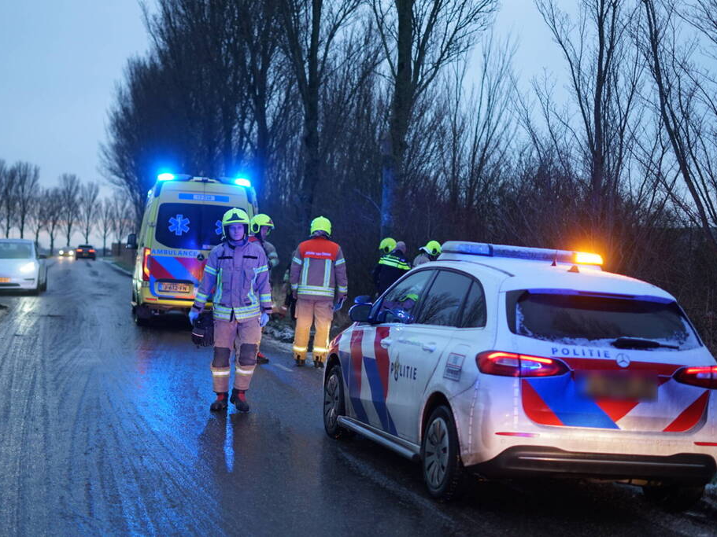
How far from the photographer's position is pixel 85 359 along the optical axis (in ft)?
42.4

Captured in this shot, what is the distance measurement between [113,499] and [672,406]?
340 cm

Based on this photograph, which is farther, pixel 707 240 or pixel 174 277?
pixel 174 277

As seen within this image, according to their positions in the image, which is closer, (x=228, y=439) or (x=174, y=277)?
(x=228, y=439)

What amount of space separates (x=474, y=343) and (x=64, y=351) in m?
9.18

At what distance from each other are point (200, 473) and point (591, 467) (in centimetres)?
268

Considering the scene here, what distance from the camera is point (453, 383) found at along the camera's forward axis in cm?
605

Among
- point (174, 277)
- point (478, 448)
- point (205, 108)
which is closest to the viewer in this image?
point (478, 448)

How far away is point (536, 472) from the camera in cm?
570

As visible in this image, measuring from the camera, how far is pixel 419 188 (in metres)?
19.8

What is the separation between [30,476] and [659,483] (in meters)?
4.05

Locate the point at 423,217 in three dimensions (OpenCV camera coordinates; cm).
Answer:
(125, -98, 1886)

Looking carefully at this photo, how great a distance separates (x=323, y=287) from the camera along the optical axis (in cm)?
1321

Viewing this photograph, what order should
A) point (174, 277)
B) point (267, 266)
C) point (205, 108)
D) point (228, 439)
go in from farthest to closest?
point (205, 108), point (174, 277), point (267, 266), point (228, 439)

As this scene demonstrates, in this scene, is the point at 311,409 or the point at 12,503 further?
the point at 311,409

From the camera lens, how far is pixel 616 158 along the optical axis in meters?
11.8

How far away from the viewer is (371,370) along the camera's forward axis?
24.9ft

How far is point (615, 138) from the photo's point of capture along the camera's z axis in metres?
12.0

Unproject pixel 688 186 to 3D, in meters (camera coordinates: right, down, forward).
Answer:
(3.51, -0.87, 10.52)

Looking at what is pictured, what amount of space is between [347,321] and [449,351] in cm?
1264

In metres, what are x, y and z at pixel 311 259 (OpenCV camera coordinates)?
(-0.63, -0.12, 13.18)

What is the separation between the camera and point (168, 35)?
3621 cm

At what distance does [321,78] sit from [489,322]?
20.9 meters
